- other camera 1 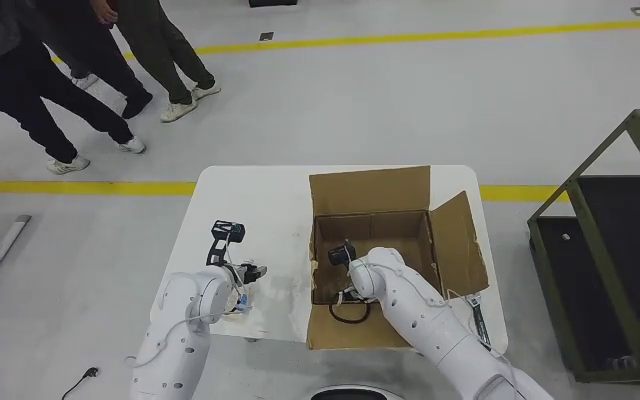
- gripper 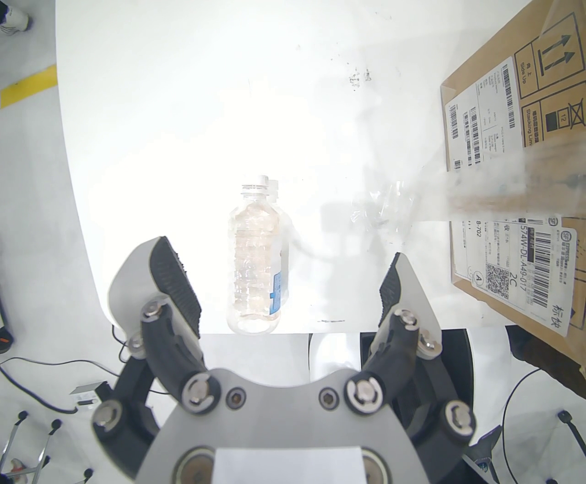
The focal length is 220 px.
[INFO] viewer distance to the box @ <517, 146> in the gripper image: 15.0 centimetres.
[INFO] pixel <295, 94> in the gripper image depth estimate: 25.2 centimetres.
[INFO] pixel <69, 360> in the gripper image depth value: 117.1 centimetres.
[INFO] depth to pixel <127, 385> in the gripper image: 7.2 centimetres.
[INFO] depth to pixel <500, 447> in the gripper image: 61.2 centimetres.
